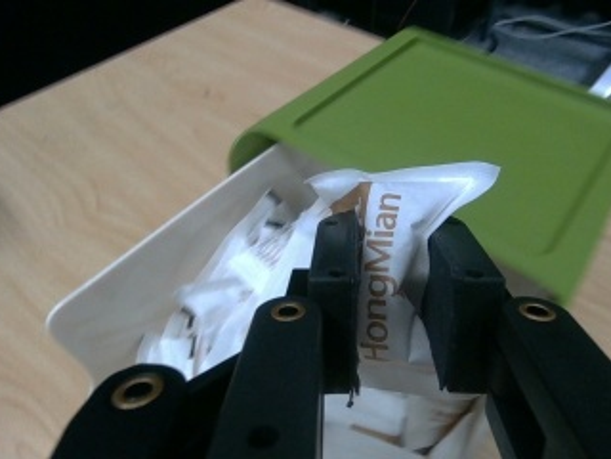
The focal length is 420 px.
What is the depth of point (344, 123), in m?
0.188
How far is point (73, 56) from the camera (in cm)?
77.1
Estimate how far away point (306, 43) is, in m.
0.491
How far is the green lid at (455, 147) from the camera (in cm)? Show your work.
Actual size: about 13.6 cm
Opposite edges: (313, 90), (609, 209)
Size in pixels = sqrt((609 - 313)^2 + (209 - 90)^2) = 319 px
Distance = focal length * actual size / size in pixels = 420 * 13.6 / 319 = 17.9 cm
